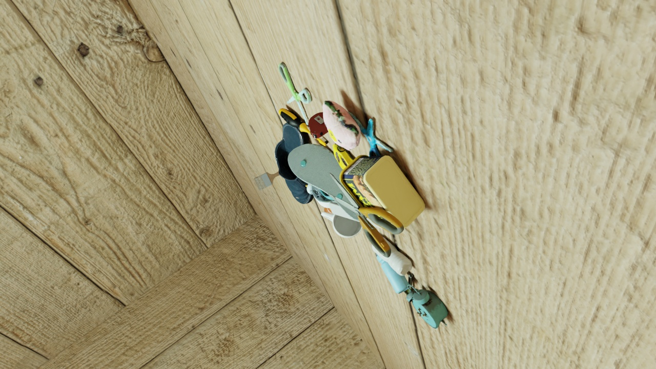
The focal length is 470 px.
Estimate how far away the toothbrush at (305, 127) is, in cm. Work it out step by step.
Opposite edges: (279, 110), (327, 142)
Physical size across the line of sight ~ 14.4 cm
Apparent size = sqrt((327 - 279)**2 + (142 - 110)**2) = 58 px
Depth = focal length * physical size / apparent size = 470 * 14.4 / 58 = 116.7 cm
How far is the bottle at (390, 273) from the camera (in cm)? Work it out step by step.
Opposite edges: (377, 254), (400, 293)
Physical size across the line of sight ~ 11.5 cm
Apparent size = sqrt((400 - 377)**2 + (293 - 254)**2) = 45 px
Depth = focal length * physical size / apparent size = 470 * 11.5 / 45 = 120.1 cm
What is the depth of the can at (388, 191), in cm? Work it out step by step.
Opposite edges: (356, 160), (415, 219)
Physical size across the line of sight ~ 15.4 cm
Apparent size = sqrt((415 - 356)**2 + (219 - 160)**2) = 83 px
Depth = focal length * physical size / apparent size = 470 * 15.4 / 83 = 87.2 cm
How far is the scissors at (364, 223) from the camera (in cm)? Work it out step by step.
Opposite edges: (330, 173), (390, 255)
Physical size across the line of sight ~ 19.4 cm
Apparent size = sqrt((390 - 330)**2 + (255 - 173)**2) = 102 px
Depth = focal length * physical size / apparent size = 470 * 19.4 / 102 = 89.4 cm
